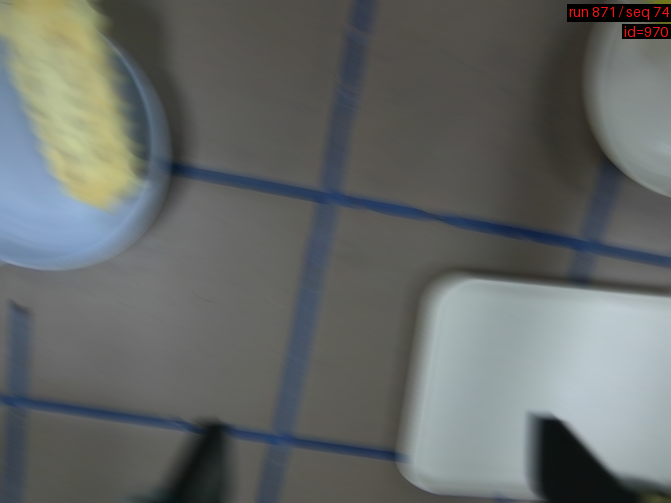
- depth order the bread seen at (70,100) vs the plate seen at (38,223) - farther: The plate
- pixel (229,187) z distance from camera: 42.1 centimetres
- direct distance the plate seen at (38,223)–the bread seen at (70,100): 12.8 centimetres
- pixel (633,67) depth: 40.1 centimetres
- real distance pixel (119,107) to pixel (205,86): 7.1 centimetres
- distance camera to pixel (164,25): 39.0 centimetres
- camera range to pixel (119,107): 36.3 centimetres
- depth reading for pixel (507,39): 40.1 centimetres
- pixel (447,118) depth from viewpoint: 41.4 centimetres
